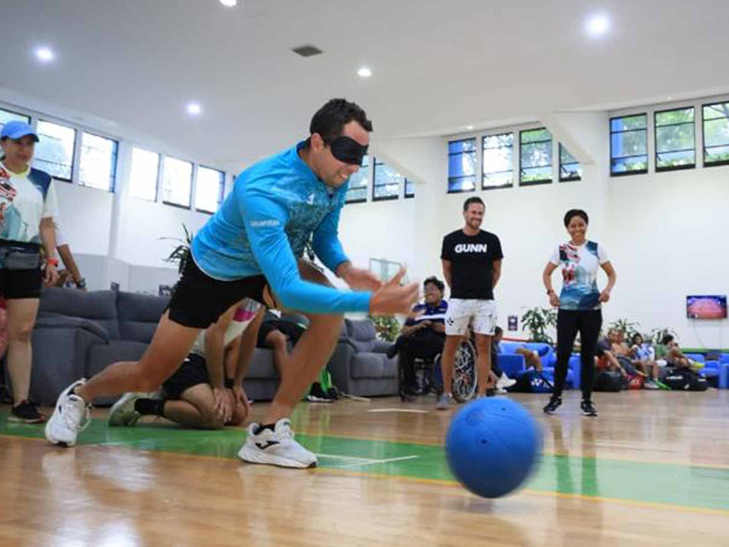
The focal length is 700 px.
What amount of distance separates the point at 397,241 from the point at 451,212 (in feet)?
7.21

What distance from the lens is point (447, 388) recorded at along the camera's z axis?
630 cm

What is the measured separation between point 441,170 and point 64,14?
482 inches

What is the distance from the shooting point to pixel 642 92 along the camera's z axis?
14.5 meters

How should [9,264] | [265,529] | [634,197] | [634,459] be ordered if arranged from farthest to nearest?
[634,197] > [9,264] > [634,459] > [265,529]

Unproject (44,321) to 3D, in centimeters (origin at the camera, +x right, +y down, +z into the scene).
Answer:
(-252, 38, 567)

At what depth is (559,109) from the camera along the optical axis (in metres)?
16.1

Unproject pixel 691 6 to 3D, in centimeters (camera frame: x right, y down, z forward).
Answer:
(502, -410, 1040)

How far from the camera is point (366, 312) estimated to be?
6.44ft

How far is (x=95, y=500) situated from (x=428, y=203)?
20.0m

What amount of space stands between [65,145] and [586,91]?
14.5m

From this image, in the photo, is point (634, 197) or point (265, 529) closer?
point (265, 529)

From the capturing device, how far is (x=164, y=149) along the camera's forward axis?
23004 millimetres

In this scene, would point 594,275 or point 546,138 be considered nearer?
point 594,275

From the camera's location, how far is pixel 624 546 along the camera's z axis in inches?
57.5

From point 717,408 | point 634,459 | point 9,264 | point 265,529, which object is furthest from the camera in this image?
point 717,408

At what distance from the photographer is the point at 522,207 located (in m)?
20.2

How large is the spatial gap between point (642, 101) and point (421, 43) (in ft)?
20.3

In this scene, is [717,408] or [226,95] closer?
[717,408]

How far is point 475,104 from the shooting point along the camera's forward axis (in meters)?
16.0

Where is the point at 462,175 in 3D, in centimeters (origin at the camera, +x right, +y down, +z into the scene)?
(308, -306, 2163)

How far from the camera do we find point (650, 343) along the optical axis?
665 inches

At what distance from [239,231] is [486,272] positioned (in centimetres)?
387
